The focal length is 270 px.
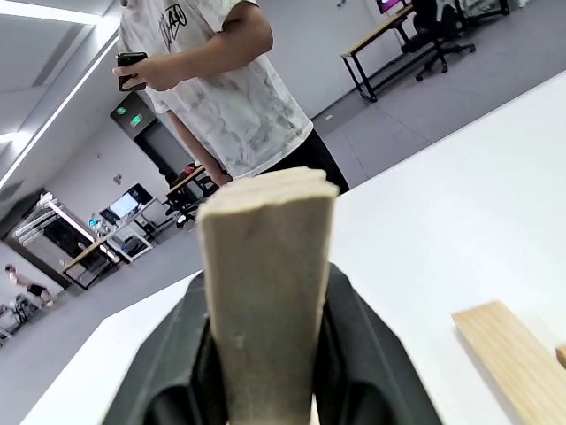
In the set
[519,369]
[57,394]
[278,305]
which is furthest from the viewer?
[57,394]

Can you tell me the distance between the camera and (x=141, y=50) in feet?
2.519

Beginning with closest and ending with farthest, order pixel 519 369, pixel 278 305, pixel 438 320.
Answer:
pixel 278 305
pixel 519 369
pixel 438 320

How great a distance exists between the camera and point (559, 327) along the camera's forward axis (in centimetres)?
18.6

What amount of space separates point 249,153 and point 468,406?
77.0 cm

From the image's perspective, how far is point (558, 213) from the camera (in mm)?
241

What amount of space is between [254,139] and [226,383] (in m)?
0.810

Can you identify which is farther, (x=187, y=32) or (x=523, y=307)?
(x=187, y=32)

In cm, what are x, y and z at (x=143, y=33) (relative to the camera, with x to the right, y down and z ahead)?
(-37.4, -54.5, 73.9)

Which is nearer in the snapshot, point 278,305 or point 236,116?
point 278,305

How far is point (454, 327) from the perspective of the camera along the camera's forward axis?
226mm

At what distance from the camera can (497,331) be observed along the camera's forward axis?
0.186m

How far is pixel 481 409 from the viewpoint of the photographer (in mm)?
180

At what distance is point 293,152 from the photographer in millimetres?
852

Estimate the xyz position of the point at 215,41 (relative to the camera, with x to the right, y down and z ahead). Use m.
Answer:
(-0.155, -0.459, 0.652)

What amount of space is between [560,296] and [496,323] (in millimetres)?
60

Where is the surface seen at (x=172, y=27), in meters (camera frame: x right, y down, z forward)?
(-0.274, -0.525, 0.691)

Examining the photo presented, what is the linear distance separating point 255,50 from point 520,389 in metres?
0.784

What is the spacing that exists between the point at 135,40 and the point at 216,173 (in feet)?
1.417

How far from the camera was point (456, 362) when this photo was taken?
0.207m

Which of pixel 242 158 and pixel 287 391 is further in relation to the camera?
pixel 242 158

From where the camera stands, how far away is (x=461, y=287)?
24.9 centimetres

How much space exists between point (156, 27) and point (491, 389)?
3.157ft
